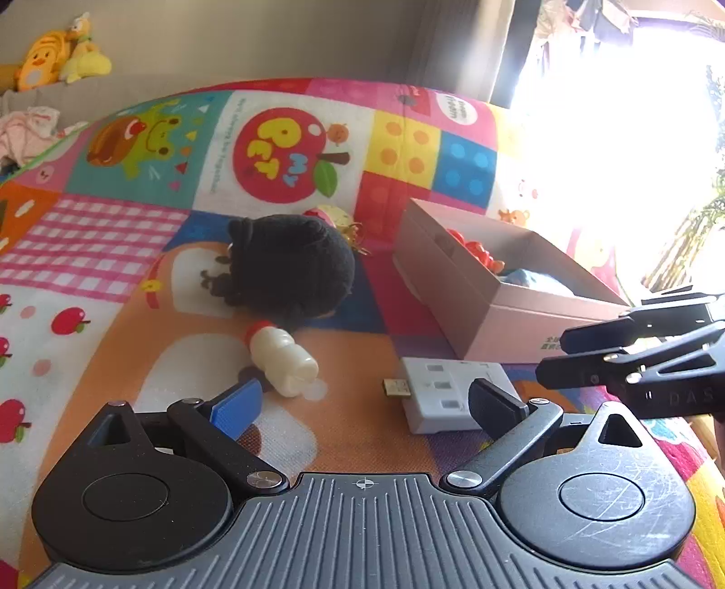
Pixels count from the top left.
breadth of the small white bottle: 2.3 cm
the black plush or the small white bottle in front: the small white bottle
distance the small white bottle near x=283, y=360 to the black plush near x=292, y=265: 6.4 cm
